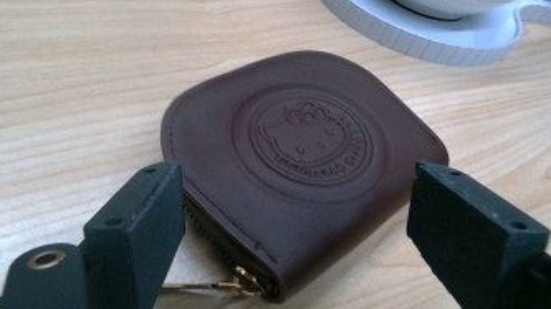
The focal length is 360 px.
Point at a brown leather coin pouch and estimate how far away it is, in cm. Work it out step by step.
Pixel: (295, 141)
Edges: (224, 75), (363, 237)
Span in the image = sqrt((363 - 224)^2 + (237 - 75)^2) = 213 px
Physical span: about 8.6 cm
Distance = focal length * physical span / span in the image = 360 * 8.6 / 213 = 14.5 cm
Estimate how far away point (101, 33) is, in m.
0.196
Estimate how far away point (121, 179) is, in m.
0.143
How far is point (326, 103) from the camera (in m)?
0.155
